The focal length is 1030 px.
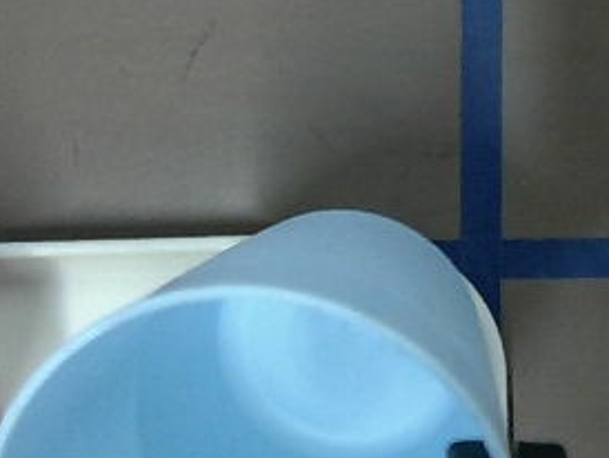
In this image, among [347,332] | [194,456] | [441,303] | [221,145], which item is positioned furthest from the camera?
[221,145]

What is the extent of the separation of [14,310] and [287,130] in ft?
0.266

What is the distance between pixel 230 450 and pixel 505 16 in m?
0.117

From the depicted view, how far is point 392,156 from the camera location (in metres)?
0.252

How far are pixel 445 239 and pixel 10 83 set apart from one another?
0.373 ft

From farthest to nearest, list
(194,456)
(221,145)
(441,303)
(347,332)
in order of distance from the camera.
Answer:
(221,145)
(347,332)
(194,456)
(441,303)

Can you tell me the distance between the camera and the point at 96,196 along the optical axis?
0.866 feet

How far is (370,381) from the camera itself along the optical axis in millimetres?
237

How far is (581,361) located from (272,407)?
77 mm

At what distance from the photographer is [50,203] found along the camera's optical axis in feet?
0.872

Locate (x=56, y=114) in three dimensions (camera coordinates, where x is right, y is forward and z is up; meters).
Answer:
(-0.060, 0.262, 0.029)

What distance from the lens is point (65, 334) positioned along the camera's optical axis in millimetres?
269

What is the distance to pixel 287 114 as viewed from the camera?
25.4 cm

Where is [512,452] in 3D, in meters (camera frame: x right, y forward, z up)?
(0.031, 0.153, -0.033)

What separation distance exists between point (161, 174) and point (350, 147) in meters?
0.047

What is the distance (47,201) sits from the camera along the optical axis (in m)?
0.266

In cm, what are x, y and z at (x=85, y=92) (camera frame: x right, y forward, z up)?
(-5.3, 26.0, 3.4)

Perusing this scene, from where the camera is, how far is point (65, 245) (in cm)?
26.0

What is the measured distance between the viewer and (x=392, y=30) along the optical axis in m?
0.247

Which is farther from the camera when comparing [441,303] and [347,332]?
[347,332]

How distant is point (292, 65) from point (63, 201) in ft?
0.217

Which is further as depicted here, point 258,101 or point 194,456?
point 258,101
